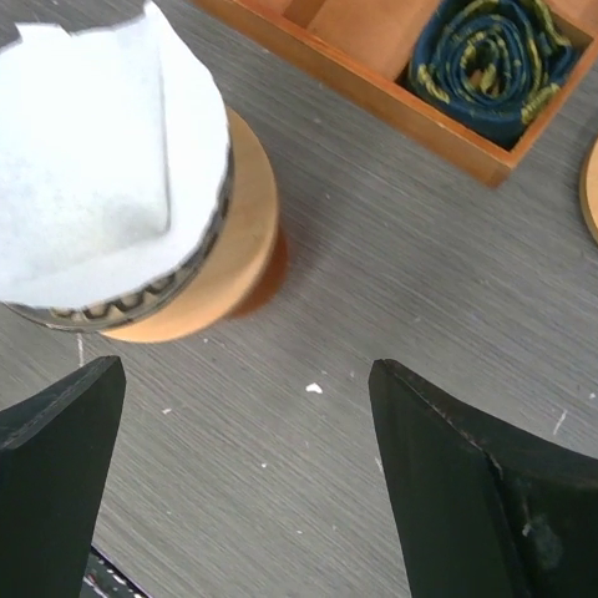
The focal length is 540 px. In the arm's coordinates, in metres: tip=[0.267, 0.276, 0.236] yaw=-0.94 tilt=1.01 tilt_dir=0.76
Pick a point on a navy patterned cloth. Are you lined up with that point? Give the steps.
Navy patterned cloth: at (492, 59)
Spot straight below the gripper: (317, 370)
Error right in the picture ~ 0.111 m
Error up in the picture ~ 0.181 m
Picture right, in the arm's axes = (cos(yaw), sin(yaw)) = (cos(-0.94), sin(-0.94)) = (0.590, -0.808)
Picture up, in the arm's axes = (-sin(yaw), cos(yaw)) = (0.808, 0.590)
Move = error right * picture right + error up * picture up = 0.111 * (0.590, -0.808) + 0.181 * (0.808, 0.590) = (0.212, 0.017) m
Target = tip + move = (0.267, 0.276) + (0.212, 0.017) = (0.479, 0.293) m
Length of the move = sqrt(0.212**2 + 0.017**2) = 0.213 m
Lined up (within 0.02 m)? 0.213 >= 0.02, so no
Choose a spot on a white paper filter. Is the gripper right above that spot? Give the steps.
White paper filter: at (82, 148)
Spot straight below the gripper: (317, 370)
Error right in the picture ~ -0.054 m
Error up in the picture ~ 0.072 m
Picture right, in the arm's axes = (cos(yaw), sin(yaw)) = (cos(-0.94), sin(-0.94)) = (0.590, -0.808)
Picture up, in the arm's axes = (-sin(yaw), cos(yaw)) = (0.808, 0.590)
Move = error right * picture right + error up * picture up = -0.054 * (0.590, -0.808) + 0.072 * (0.808, 0.590) = (0.026, 0.086) m
Target = tip + move = (0.267, 0.276) + (0.026, 0.086) = (0.293, 0.362) m
Length of the move = sqrt(0.026**2 + 0.086**2) = 0.090 m
Lined up (within 0.02 m)? 0.090 >= 0.02, so no
